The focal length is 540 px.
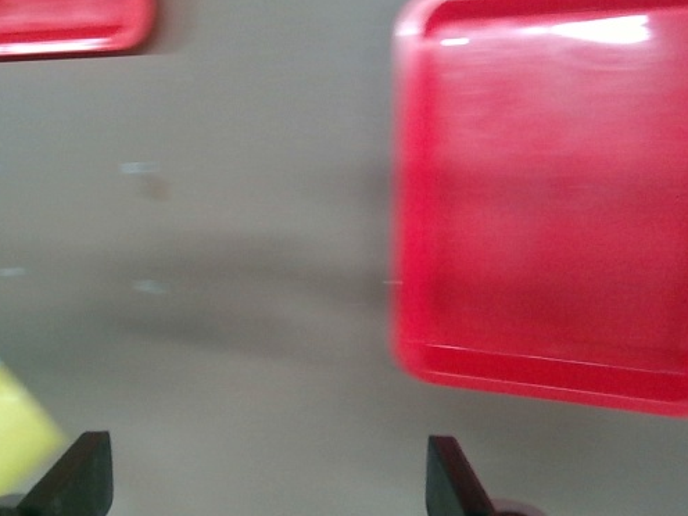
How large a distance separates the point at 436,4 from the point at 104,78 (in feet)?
1.09

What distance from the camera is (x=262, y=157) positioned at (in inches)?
19.82

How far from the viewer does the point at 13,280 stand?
63.6cm

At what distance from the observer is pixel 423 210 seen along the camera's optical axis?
46.6 cm

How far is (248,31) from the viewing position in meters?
0.47

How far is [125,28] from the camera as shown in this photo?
0.48 metres

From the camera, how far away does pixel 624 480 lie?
505 millimetres

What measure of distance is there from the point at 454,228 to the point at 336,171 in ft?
0.38

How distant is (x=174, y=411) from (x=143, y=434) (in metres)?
0.07

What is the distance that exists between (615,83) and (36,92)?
54.9cm

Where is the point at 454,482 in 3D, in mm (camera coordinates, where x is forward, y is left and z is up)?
(124, -25, -51)

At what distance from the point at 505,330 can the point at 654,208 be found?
0.15 meters

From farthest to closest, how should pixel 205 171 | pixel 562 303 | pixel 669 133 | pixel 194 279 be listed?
1. pixel 194 279
2. pixel 205 171
3. pixel 562 303
4. pixel 669 133

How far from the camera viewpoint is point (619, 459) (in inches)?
19.71

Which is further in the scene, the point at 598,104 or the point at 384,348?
the point at 384,348

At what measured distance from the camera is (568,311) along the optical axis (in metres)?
0.47

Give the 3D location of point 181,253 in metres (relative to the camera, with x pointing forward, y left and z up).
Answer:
(0.559, 0.173, 0.005)

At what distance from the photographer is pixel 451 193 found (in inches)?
18.35

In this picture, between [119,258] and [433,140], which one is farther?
[119,258]

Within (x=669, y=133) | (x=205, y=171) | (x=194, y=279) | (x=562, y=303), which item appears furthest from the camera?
(x=194, y=279)

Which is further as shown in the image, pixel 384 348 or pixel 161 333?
pixel 161 333

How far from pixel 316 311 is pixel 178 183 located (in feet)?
0.63

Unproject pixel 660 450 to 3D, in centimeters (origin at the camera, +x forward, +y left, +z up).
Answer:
(48.8, -27.8, -16.9)
